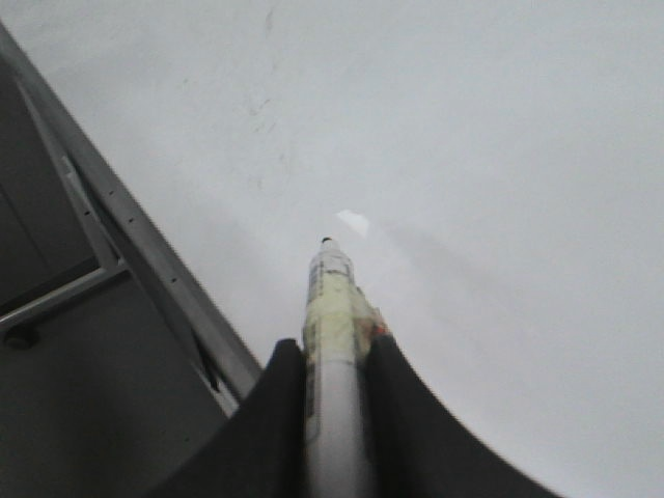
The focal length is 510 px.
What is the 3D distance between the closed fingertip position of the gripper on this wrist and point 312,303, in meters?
0.02

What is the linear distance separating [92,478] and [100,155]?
0.99 meters

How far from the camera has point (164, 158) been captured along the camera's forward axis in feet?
1.16

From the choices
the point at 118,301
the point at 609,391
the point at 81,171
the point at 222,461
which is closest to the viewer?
the point at 222,461

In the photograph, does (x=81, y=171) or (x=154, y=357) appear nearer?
(x=81, y=171)

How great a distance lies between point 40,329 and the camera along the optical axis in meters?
1.33

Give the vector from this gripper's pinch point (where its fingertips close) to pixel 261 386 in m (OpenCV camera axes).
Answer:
(-0.014, -0.006, -0.027)

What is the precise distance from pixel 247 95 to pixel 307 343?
0.24 meters

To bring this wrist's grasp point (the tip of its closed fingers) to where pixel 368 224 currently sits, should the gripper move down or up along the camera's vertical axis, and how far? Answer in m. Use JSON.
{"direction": "up", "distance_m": 0.039}

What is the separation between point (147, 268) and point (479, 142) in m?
0.23

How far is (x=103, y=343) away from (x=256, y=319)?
1.13 metres

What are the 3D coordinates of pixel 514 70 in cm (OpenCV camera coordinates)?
(8.2, -7.8, 23.6)

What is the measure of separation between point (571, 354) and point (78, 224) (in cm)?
127.2

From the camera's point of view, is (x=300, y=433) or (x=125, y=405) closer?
(x=300, y=433)

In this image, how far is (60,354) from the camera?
1278 millimetres

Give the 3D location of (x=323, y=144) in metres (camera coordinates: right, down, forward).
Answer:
(-0.007, -0.053, 0.285)

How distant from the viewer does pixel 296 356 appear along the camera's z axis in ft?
0.34

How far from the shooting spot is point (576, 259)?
8.25 inches

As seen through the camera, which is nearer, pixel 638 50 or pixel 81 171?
pixel 638 50

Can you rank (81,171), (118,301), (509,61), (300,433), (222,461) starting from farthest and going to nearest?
(118,301) → (81,171) → (509,61) → (300,433) → (222,461)

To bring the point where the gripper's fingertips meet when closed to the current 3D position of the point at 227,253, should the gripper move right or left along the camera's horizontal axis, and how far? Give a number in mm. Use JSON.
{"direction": "left", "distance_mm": 66}

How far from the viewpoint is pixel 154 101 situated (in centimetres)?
37.0

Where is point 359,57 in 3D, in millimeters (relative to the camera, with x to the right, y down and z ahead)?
(13, -100, 282)

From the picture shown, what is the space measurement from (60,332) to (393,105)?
130.8cm

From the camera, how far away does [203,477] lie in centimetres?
6.5

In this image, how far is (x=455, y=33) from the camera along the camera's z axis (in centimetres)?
25.4

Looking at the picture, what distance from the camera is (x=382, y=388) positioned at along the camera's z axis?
90 millimetres
